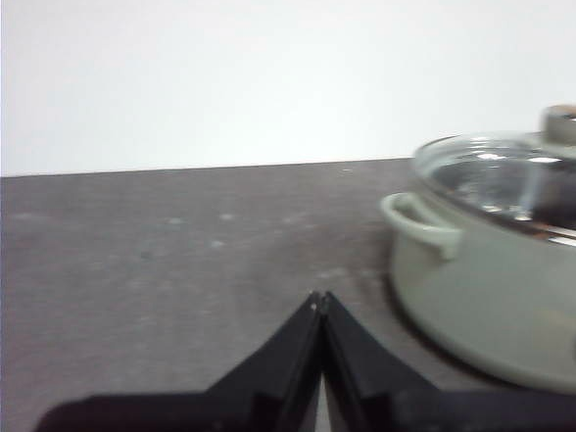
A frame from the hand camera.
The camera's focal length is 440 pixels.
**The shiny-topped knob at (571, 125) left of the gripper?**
nope

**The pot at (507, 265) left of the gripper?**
nope

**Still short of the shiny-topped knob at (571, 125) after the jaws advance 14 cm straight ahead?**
yep

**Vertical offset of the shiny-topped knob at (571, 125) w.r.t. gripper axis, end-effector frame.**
up 1.7 cm

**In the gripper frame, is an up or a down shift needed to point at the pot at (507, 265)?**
down

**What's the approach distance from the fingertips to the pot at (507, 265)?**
16.3 cm

